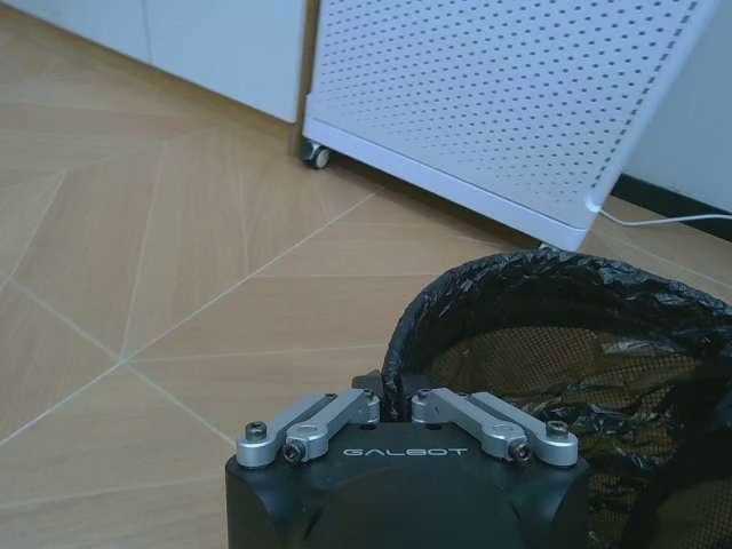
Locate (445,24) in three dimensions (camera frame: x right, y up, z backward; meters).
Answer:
(0.119, 0.388, -0.678)

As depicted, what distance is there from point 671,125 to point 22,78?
4.746 feet

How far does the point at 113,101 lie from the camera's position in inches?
39.06

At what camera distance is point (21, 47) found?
1.132 m

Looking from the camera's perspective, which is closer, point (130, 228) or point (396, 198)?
point (130, 228)

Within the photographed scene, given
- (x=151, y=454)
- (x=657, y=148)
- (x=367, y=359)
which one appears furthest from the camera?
(x=657, y=148)

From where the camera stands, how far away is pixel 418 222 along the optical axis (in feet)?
2.758

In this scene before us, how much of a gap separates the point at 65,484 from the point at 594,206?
0.744 meters

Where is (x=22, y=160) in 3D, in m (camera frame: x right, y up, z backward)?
(-0.575, 0.200, -0.746)

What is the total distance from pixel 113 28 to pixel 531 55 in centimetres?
93.2

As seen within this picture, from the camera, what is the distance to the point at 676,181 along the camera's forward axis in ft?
3.393

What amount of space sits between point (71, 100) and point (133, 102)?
4.67 inches

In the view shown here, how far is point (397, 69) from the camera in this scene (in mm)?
747

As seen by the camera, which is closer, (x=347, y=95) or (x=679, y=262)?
(x=347, y=95)

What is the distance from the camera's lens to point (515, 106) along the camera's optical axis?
2.239ft

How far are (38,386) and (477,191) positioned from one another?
66.6 centimetres

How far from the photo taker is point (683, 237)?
1001 millimetres

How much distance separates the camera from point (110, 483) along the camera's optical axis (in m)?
0.386

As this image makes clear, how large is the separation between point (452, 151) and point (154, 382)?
1.886ft

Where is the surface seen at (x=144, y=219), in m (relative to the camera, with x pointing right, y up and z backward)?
(-0.340, 0.094, -0.685)

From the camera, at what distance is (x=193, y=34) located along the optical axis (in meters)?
0.918

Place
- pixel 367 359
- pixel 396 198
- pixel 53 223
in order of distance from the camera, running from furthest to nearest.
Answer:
pixel 396 198, pixel 53 223, pixel 367 359

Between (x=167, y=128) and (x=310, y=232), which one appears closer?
(x=310, y=232)
